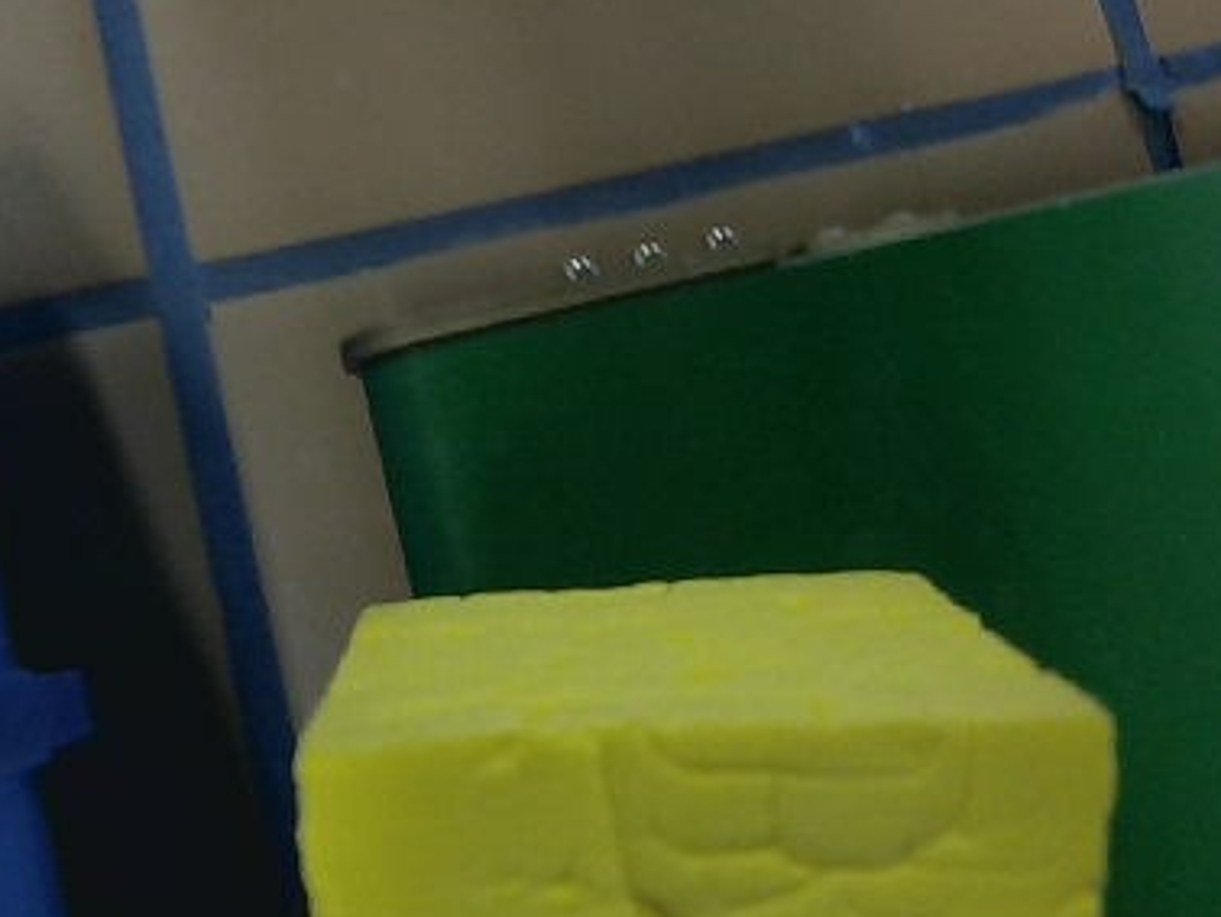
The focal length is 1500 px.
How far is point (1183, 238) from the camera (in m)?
0.289
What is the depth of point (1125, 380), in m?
0.282
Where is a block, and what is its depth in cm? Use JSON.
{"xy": [662, 844], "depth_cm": 10.7}
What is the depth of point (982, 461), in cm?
27.4
